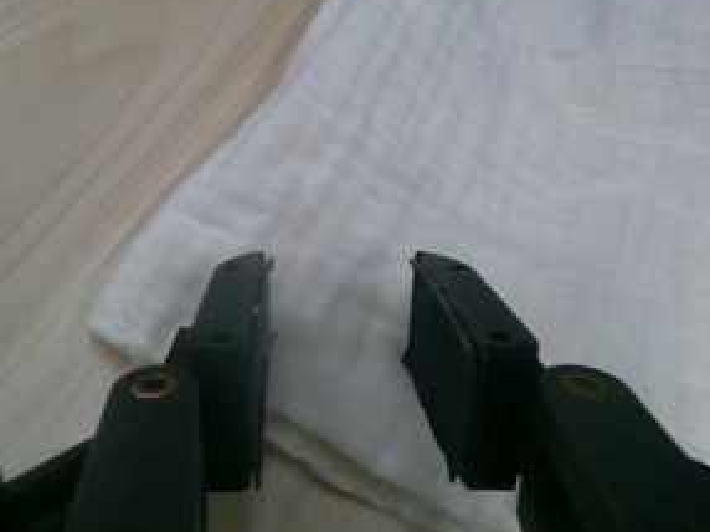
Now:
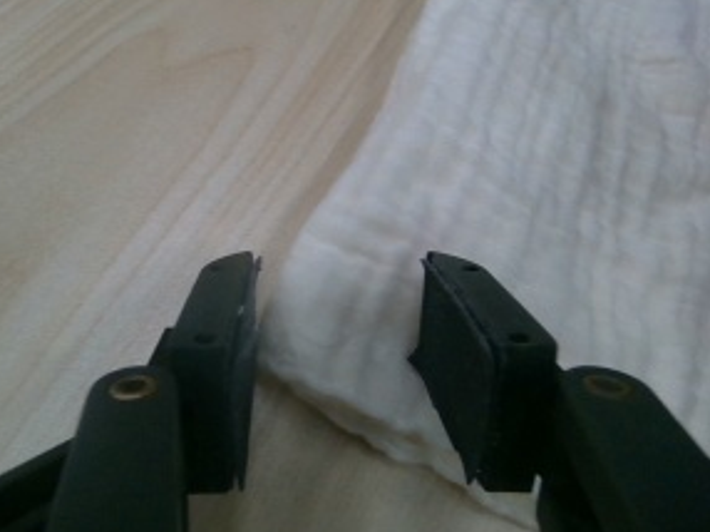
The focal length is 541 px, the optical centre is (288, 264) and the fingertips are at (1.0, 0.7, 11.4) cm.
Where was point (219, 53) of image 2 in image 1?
[125, 50]
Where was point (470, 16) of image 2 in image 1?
[365, 2]
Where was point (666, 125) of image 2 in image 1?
[566, 114]
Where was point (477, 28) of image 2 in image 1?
[370, 13]
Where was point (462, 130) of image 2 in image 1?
[341, 112]
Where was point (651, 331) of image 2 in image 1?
[544, 319]
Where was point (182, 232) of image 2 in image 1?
[70, 224]
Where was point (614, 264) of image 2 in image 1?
[498, 248]
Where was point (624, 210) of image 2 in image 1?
[513, 194]
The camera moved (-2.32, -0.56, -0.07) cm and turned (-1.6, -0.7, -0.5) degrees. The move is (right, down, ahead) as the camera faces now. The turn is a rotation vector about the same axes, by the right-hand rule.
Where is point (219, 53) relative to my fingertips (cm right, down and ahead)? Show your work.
Match in image 1: (125, 50)
Lens distortion: small
Without the rotation = (125, 50) rotated by (1.6, 0.7, 0.5) degrees = (132, 32)
Shift in x = 132 - 219 = -87 px
Pixels from centre = 132 - 288 = -156 px
Depth = (focal length * move right - pixels from centre * move ahead) / shift = (541 * (-2.32) - (-156) * (-0.07)) / (-87) = (-1255.12 - 10.92) / (-87) = -1266.04 / (-87) = 14.6 cm
Right of the camera = (x - centre x) * depth / focal length = (219 - 288) * 14.6 / 541 = -1.9 cm
Down from the camera = (y - centre y) * depth / focal length = (53 - 264) * 14.6 / 541 = -5.7 cm
From the fingertips = (right, down, depth) - fingertips = (-1.9, -5.7, 14.6) - (1.0, 0.7, 11.4) = (-2.9, -6.4, 3.2) cm
Between the fingers? no
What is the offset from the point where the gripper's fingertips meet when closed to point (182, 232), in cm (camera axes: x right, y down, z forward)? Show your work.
Match in image 1: (70, 224)
Lens distortion: small
Without the rotation = (70, 224) rotated by (1.6, 0.7, 0.5) degrees = (78, 207)
Shift in x = 78 - 182 = -104 px
Pixels from centre = 78 - 288 = -210 px
Depth = (focal length * move right - pixels from centre * move ahead) / shift = (541 * (-2.32) - (-210) * (-0.07)) / (-104) = (-1255.12 - 14.7) / (-104) = -1269.82 / (-104) = 12.2 cm
Right of the camera = (x - centre x) * depth / focal length = (182 - 288) * 12.2 / 541 = -2.4 cm
Down from the camera = (y - centre y) * depth / focal length = (232 - 264) * 12.2 / 541 = -0.7 cm
From the fingertips = (right, down, depth) - fingertips = (-2.4, -0.7, 12.2) - (1.0, 0.7, 11.4) = (-3.4, -1.4, 0.8) cm
Between the fingers? maybe
